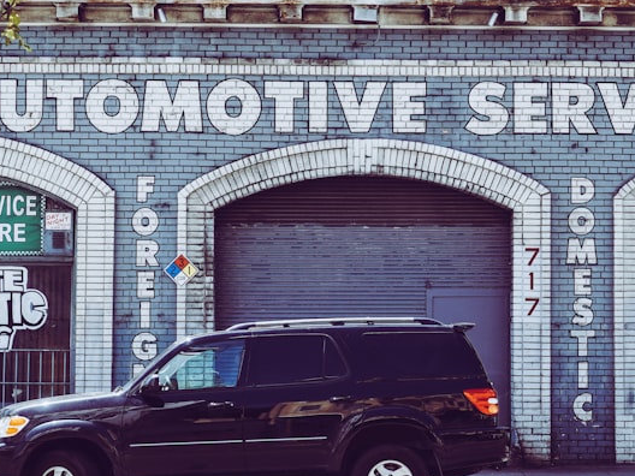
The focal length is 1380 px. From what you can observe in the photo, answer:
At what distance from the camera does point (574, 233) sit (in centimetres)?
1702

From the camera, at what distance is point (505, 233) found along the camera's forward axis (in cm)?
1749

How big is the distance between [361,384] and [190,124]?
17.7 ft

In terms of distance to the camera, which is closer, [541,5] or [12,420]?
[12,420]

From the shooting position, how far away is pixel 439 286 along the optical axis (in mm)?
17525

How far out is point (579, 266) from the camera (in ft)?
55.9

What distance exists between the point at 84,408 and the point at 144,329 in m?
4.18

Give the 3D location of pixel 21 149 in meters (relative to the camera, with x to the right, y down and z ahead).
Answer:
(-3.62, -1.08, 16.93)

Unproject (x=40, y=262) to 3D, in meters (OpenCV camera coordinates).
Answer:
(-3.43, 0.30, 17.18)

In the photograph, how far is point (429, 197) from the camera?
1751 cm

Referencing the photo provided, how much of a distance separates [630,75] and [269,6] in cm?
458

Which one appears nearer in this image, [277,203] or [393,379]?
[393,379]

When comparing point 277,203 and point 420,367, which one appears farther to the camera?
point 277,203

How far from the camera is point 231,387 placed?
12885mm

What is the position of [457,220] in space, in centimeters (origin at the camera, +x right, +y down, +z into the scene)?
(179, -22, 1754)

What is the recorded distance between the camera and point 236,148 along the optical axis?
17046 mm

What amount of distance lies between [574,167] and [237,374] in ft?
20.0

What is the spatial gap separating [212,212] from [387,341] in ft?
15.4

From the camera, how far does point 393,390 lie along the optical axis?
12.8 metres

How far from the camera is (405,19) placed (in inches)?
672

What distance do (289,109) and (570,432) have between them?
208 inches
